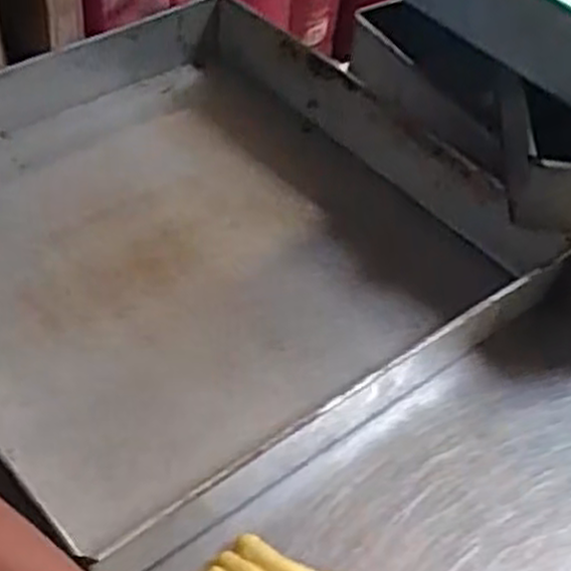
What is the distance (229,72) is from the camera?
0.780m

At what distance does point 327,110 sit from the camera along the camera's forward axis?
723 mm

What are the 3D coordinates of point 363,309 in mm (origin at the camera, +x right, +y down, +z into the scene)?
(54, 18, 594)

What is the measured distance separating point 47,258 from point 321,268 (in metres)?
0.210

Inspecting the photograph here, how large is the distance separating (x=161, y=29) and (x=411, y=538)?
0.494 metres

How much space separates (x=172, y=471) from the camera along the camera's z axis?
49.3 centimetres

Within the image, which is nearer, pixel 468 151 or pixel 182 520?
pixel 182 520

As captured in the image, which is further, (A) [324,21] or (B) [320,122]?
(A) [324,21]

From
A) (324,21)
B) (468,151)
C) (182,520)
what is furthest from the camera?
(324,21)

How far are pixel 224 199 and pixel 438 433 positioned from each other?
26.4 cm

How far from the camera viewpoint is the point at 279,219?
2.191 ft

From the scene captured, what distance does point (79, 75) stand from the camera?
28.00 inches

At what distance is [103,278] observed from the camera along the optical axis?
0.589 metres

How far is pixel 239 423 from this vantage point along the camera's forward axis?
0.518 m

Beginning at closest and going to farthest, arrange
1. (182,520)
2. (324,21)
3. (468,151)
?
1. (182,520)
2. (468,151)
3. (324,21)

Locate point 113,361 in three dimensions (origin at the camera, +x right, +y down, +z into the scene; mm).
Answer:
(-119, 52, 539)

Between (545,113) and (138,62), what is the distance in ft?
1.203

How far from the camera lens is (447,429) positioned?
54.1cm

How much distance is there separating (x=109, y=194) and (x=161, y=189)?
44 millimetres

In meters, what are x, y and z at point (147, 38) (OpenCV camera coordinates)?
(-0.126, -0.220, 0.737)

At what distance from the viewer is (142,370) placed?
54.0cm

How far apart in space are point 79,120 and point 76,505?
37.0 centimetres

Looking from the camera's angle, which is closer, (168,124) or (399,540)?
(399,540)
